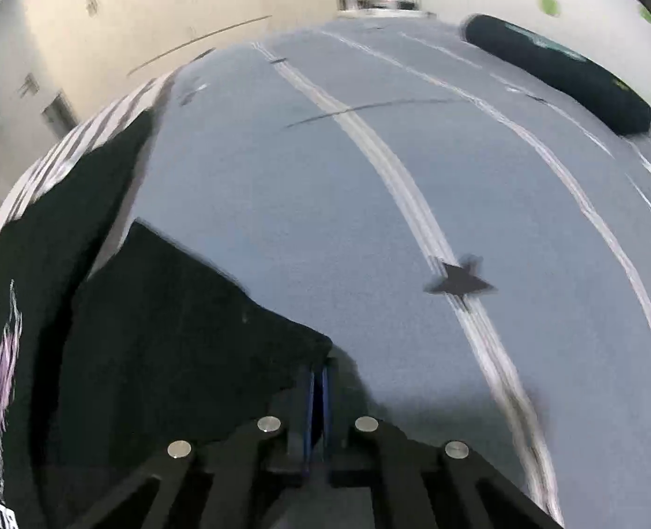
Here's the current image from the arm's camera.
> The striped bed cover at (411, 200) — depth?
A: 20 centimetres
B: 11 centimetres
A
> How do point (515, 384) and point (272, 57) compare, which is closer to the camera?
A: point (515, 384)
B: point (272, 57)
A
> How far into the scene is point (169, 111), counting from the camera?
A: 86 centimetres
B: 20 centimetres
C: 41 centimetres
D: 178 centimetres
C
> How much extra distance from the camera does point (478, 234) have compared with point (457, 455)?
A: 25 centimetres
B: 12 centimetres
B
